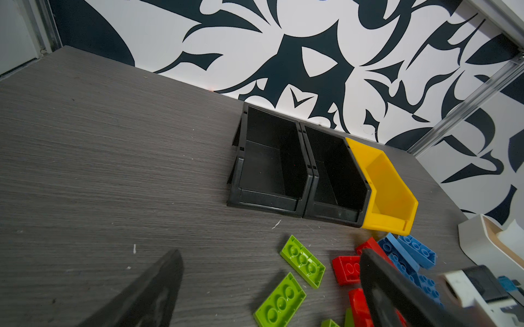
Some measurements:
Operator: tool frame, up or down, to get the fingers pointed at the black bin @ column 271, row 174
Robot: Down
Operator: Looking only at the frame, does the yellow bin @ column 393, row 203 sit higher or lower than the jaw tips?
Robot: Higher
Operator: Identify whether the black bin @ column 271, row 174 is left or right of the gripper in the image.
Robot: Right
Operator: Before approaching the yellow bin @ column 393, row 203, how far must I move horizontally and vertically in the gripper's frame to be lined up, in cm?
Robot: Right 27.8 cm; down 17.9 cm
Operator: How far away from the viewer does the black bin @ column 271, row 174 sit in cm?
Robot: Roughly 36.8 cm
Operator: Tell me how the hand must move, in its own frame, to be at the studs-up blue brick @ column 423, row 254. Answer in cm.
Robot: Right 29.3 cm; down 22.1 cm; forward 16.5 cm
